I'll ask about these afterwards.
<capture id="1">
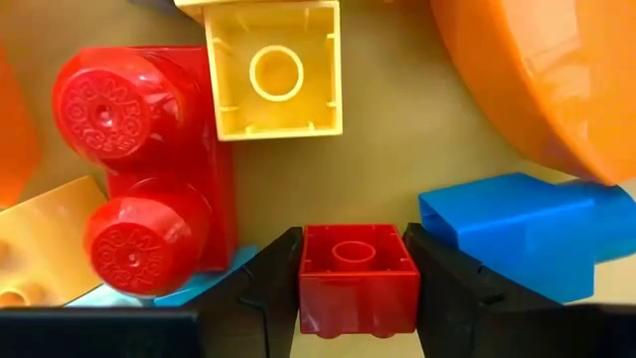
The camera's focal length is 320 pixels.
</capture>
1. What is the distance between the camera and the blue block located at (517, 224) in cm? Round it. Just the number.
8
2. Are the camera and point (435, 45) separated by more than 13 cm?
no
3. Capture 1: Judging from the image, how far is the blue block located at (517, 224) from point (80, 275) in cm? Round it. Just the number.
12
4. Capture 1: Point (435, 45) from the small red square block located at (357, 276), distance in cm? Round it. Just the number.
8
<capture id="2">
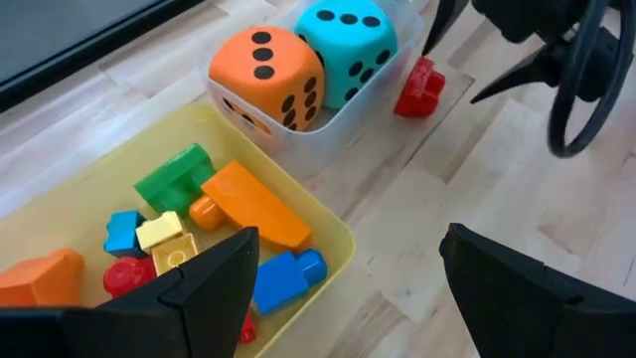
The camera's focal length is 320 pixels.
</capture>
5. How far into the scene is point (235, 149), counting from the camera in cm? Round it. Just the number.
28
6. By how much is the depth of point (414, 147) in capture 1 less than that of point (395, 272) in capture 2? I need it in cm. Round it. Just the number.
16
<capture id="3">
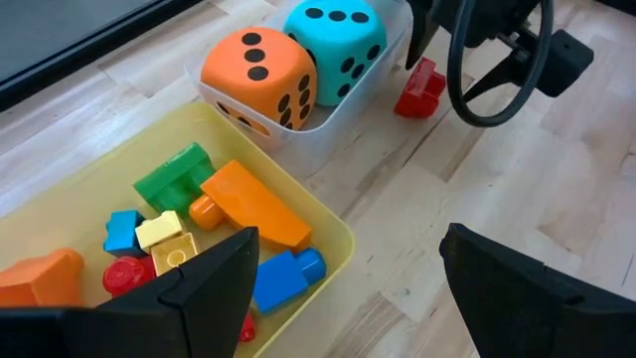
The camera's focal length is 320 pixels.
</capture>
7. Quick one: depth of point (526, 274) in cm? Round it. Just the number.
7
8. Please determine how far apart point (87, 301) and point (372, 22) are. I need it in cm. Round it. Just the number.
34
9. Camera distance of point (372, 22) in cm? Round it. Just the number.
30
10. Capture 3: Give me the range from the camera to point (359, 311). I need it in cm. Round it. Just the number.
25
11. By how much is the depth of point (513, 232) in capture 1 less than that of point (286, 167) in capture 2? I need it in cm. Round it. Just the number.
21
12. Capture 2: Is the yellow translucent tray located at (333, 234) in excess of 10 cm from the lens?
yes
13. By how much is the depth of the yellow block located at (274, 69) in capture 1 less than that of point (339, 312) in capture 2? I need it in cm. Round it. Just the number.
17
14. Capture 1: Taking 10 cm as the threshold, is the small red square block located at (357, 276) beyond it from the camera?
no
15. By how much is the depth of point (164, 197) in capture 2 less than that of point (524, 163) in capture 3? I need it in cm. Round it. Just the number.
7
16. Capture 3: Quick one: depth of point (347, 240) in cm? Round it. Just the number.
23
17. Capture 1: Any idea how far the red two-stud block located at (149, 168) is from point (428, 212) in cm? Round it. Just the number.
8
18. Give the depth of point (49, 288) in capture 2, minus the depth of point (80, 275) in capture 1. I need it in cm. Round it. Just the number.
12
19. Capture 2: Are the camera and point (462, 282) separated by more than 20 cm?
no
